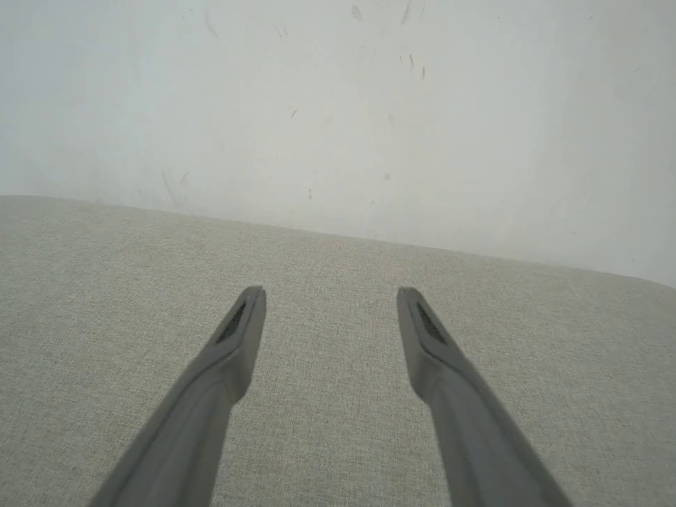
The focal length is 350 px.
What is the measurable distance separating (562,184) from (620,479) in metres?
0.433

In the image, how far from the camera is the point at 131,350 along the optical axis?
0.263 m

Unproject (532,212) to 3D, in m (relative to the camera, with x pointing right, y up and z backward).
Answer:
(0.309, 0.065, -0.552)

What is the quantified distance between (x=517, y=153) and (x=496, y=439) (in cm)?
54.1

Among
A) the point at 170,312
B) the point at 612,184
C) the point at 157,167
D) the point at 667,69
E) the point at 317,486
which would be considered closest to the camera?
the point at 317,486

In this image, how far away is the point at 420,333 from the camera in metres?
0.092

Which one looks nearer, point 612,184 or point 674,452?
point 674,452

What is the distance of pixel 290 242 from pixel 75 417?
278mm

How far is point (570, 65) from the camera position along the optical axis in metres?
0.451

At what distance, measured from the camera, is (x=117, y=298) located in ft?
1.031

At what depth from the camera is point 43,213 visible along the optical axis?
47.3cm

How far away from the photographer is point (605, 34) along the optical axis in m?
0.429

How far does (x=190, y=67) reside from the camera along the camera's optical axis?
530 mm

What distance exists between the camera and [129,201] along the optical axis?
670 mm

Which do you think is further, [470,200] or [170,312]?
[470,200]

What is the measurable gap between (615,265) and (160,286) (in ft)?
2.230

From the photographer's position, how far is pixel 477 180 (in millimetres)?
543

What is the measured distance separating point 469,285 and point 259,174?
15.44 inches

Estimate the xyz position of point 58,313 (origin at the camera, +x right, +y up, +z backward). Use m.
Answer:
(-0.245, -0.052, -0.292)

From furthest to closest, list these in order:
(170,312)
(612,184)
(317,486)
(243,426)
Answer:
(612,184) → (170,312) → (243,426) → (317,486)

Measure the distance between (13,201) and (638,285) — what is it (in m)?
0.879

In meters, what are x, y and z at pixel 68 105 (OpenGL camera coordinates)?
(-0.459, 0.253, -0.592)
